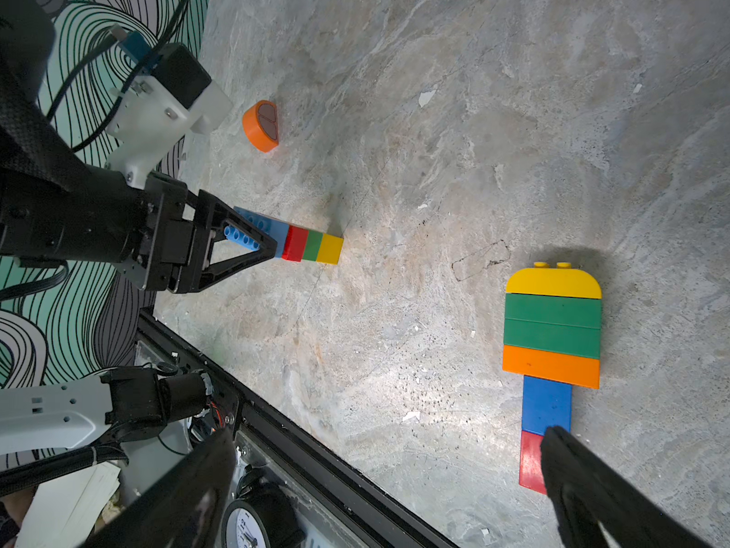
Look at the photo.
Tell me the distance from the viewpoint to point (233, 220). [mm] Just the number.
239
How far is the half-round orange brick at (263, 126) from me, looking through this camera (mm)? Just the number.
456
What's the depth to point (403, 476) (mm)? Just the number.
319
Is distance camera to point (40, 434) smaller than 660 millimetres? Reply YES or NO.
YES
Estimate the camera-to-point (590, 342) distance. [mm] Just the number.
207
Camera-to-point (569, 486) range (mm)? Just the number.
80
